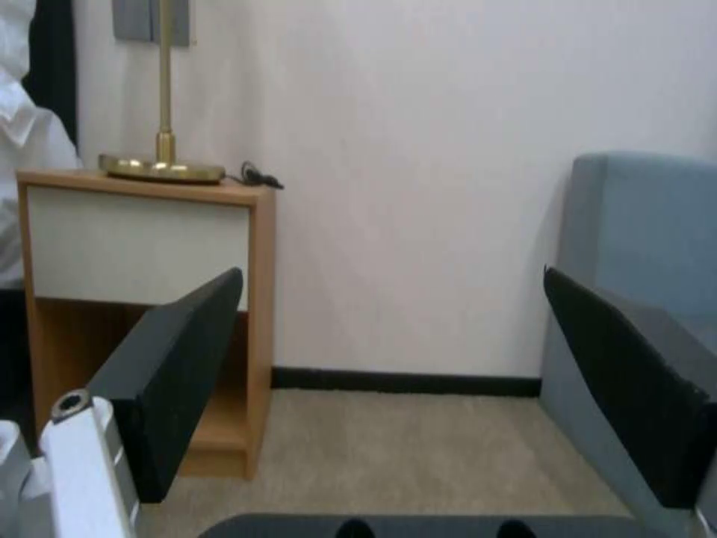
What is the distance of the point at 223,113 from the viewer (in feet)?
3.070

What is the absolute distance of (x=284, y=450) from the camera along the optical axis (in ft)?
2.748

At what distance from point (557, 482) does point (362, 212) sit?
0.687 meters

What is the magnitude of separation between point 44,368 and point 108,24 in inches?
24.23

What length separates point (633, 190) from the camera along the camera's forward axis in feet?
3.020

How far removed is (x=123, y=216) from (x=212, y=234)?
14.8 centimetres

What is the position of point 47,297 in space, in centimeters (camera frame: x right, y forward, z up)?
(-55.2, 63.9, -3.4)

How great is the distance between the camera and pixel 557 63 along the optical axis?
100.1cm

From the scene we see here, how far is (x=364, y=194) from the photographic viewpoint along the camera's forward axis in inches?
39.63

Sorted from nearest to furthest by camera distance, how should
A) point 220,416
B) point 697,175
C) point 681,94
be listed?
point 220,416 → point 697,175 → point 681,94

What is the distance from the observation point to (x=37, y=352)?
654 mm

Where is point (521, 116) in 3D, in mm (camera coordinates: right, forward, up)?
(448, 1015, 324)

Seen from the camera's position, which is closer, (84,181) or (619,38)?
(84,181)

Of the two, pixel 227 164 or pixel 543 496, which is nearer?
pixel 543 496

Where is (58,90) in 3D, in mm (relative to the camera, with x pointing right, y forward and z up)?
(-701, 842, 314)

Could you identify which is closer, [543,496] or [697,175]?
[543,496]

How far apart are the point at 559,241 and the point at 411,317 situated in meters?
0.472

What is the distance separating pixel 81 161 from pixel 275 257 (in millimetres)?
508

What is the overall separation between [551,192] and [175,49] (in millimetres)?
1053

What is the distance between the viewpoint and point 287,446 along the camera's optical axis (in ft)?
2.783

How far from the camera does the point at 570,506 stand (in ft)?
2.558

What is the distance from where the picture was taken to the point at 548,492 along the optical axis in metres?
0.809

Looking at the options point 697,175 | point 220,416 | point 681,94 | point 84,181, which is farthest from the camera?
point 681,94
